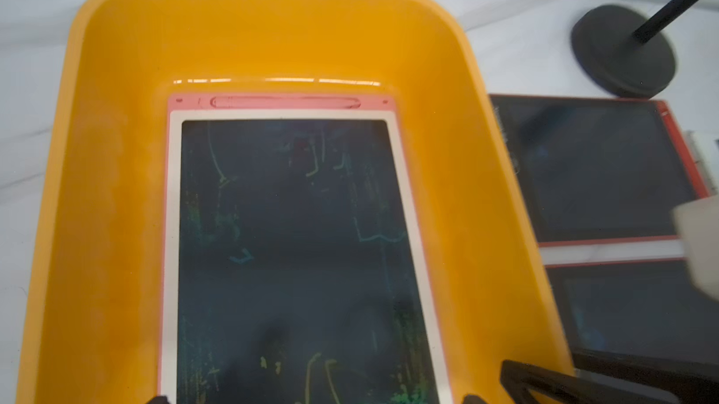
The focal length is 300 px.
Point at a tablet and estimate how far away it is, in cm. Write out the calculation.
Location: (305, 378)
Edges: (162, 305), (433, 305)
Size in the image = 433 - 162 = 271 px
True size ≈ 18.1 cm
Distance from the camera = focal length * true size / size in the image = 300 * 18.1 / 271 = 20.0 cm
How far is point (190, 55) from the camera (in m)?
0.220
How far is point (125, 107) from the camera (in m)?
0.196
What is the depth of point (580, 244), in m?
0.251
